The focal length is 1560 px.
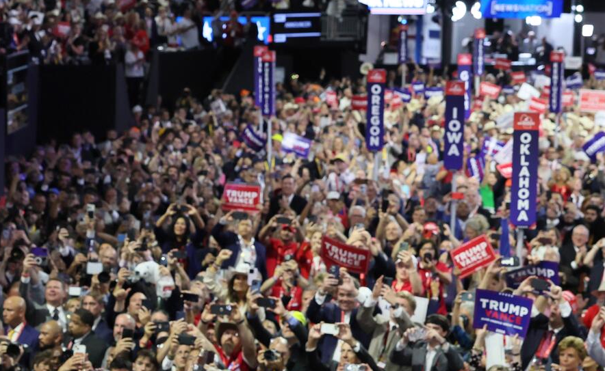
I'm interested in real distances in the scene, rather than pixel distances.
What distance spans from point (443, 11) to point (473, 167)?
24.5 meters

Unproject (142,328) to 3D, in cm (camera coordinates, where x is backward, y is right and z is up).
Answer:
(-1163, -120, -108)

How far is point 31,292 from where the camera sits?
13376mm

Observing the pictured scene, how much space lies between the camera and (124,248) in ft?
46.8

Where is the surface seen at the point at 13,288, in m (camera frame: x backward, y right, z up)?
(-13.05, -2.44, -0.87)

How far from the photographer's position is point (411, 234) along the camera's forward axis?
1558 cm

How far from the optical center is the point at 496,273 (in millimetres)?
13136

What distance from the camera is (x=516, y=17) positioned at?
46483 millimetres

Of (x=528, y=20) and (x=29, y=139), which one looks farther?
(x=528, y=20)

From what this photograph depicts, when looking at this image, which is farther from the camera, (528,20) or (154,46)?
(528,20)

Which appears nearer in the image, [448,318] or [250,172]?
[448,318]

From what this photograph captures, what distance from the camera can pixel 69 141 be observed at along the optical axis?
23279 mm

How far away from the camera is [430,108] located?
2793 cm

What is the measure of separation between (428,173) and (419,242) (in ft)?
17.5

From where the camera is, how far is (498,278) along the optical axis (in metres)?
13.1

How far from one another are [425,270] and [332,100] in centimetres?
1488

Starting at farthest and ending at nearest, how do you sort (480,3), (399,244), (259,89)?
(480,3) → (259,89) → (399,244)

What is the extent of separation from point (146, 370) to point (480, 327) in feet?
9.17

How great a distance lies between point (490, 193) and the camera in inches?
789

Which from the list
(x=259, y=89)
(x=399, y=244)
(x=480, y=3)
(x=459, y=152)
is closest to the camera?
(x=399, y=244)

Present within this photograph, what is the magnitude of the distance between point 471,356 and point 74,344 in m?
2.89

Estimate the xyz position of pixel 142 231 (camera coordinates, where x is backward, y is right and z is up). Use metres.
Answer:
(-16.21, -1.66, -0.48)

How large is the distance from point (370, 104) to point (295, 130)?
3.07 metres
